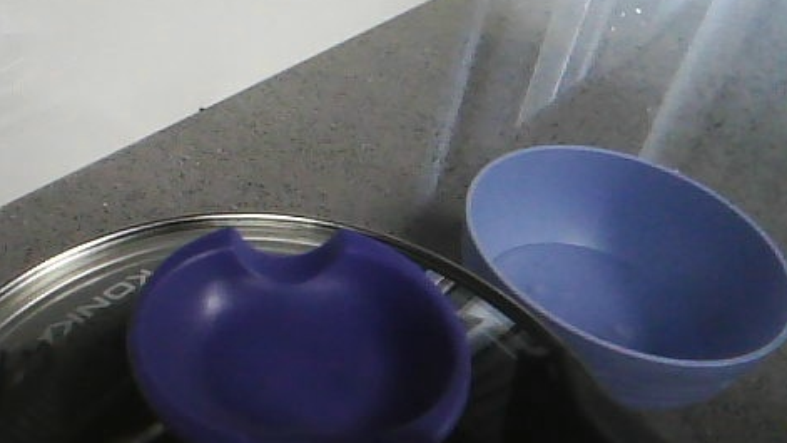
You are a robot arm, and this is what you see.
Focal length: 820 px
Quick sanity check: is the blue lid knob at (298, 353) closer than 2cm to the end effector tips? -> no
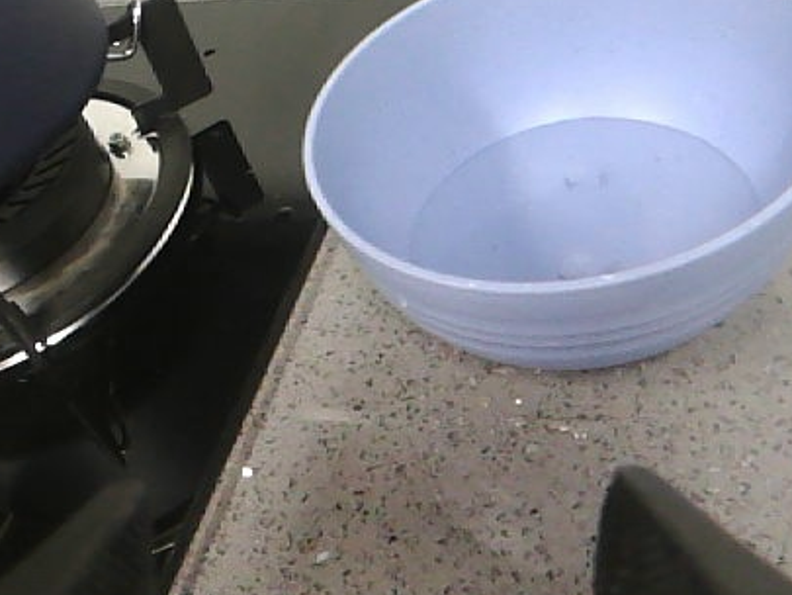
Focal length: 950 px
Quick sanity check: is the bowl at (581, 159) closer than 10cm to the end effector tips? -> no
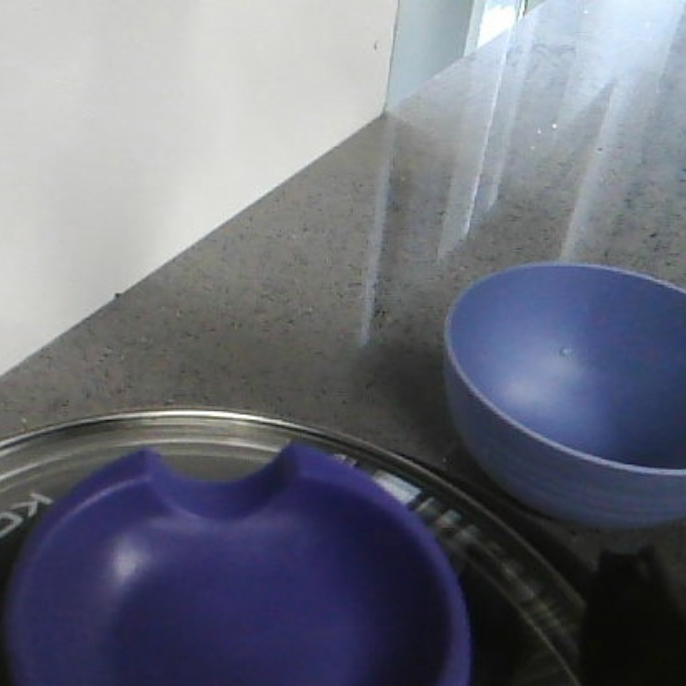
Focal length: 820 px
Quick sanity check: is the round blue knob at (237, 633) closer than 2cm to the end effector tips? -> yes
